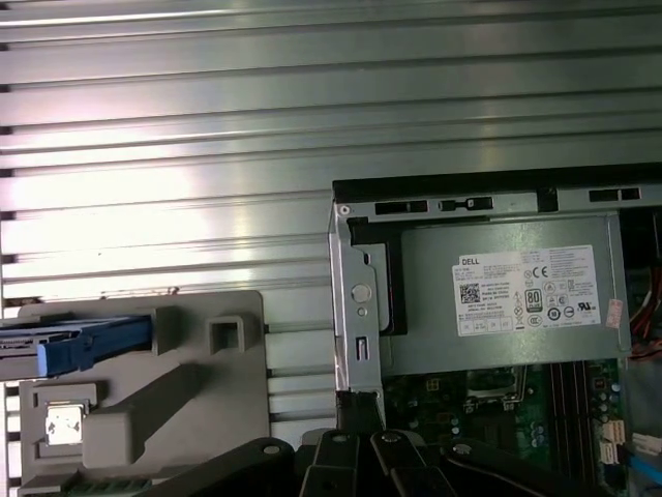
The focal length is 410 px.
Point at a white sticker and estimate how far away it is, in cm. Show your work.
Position in the image: (543, 289)
Edge pixels: (455, 296), (596, 284)
Size in pixels = √((596 - 455)² + (296 - 284)²) = 142 px
Physical size ≈ 7.7 cm
Depth = focal length × physical size / size in pixels = 410 × 7.7 / 142 = 22.2 cm
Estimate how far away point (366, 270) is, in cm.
20.1
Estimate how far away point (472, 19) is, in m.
0.389
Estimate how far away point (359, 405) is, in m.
0.148
